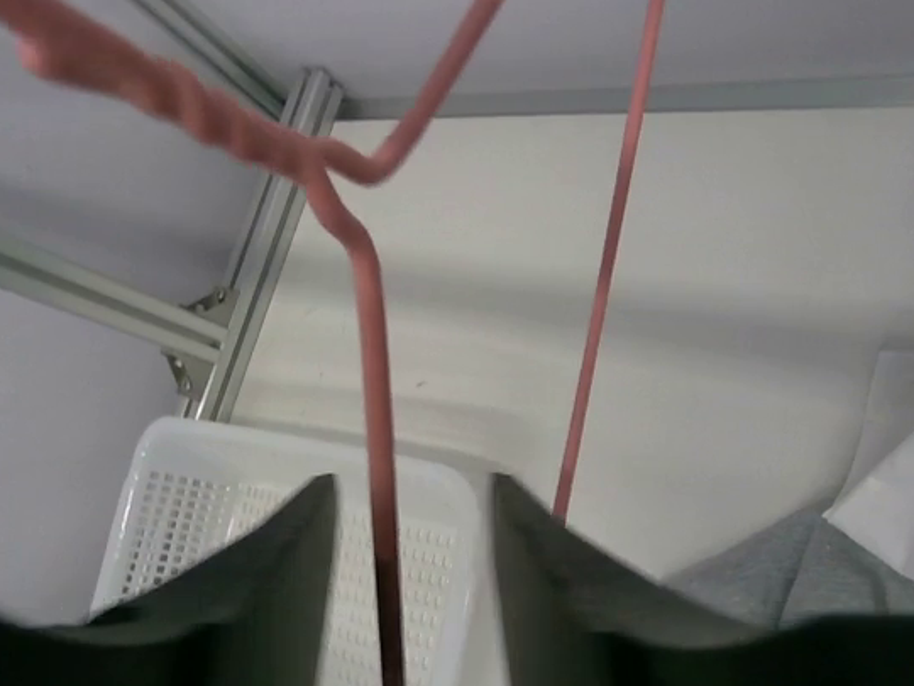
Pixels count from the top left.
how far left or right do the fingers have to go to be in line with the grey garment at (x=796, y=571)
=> 0.228m right
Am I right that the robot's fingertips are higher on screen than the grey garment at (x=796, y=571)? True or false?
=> true
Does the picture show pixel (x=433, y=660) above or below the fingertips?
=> below
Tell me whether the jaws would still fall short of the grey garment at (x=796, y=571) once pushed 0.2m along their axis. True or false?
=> false
